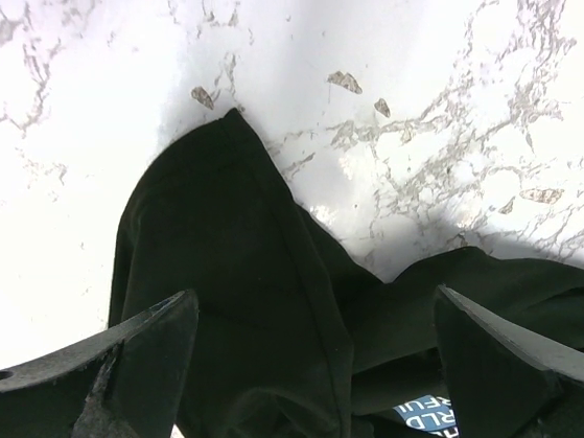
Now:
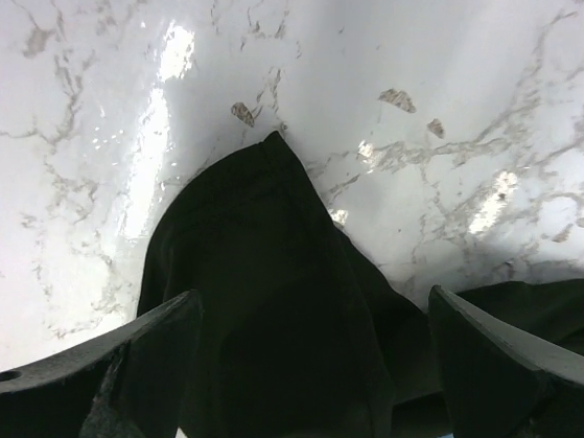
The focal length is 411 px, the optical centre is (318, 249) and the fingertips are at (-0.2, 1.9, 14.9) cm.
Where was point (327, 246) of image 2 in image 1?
[289, 222]
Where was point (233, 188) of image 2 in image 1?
[196, 165]
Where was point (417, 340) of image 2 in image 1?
[378, 306]
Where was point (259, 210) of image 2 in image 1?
[222, 185]
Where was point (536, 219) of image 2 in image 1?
[482, 192]
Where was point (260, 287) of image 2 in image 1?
[226, 257]
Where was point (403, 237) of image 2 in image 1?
[360, 212]
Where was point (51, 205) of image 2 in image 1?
[23, 189]
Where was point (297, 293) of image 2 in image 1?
[261, 261]
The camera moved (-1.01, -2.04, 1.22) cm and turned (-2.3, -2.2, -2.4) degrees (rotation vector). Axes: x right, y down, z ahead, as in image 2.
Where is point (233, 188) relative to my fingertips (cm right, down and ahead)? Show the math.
Match in image 1: (196, 165)
Lens distortion: small
Corrected for the turn = (196, 165) rotated by (2.3, 2.2, 2.4) degrees = (216, 144)
Shift in y = 144 - 188 = -44 px
Pixels from centre = 144 - 249 = -105 px
Depth = (focal length · move down - pixels from centre · move ahead) / shift = (411 · (-2.04) - (-105) · 1.22) / (-44) = (-838.44 - (-128.1)) / (-44) = -710.34 / (-44) = 16.1 cm
Right of the camera = (x - centre x) · depth / focal length = (233 - 318) · 16.1 / 411 = -3.3 cm
Down from the camera = (y - centre y) · depth / focal length = (188 - 249) · 16.1 / 411 = -2.4 cm
Offset = (right, down, depth) - fingertips = (-3.3, -2.4, 16.1) - (-0.2, 1.9, 14.9) = (-3.1, -4.3, 1.2) cm
Would closing now pinch that exact spot? no
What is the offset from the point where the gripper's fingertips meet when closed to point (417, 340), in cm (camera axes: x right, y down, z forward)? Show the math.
Match in image 1: (378, 306)
Lens distortion: small
Corrected for the turn = (378, 306) rotated by (2.3, 2.2, 2.4) degrees = (392, 292)
Shift in y = 292 - 340 = -48 px
Pixels from centre = 292 - 249 = 43 px
Depth = (focal length · move down - pixels from centre · move ahead) / shift = (411 · (-2.04) - 43 · 1.22) / (-48) = (-838.44 - 52.46) / (-48) = -890.9 / (-48) = 18.6 cm
Right of the camera = (x - centre x) · depth / focal length = (417 - 318) · 18.6 / 411 = 4.5 cm
Down from the camera = (y - centre y) · depth / focal length = (340 - 249) · 18.6 / 411 = 4.1 cm
Offset = (right, down, depth) - fingertips = (4.5, 4.1, 18.6) - (-0.2, 1.9, 14.9) = (4.7, 2.2, 3.7) cm
Would closing now pinch that exact spot? no
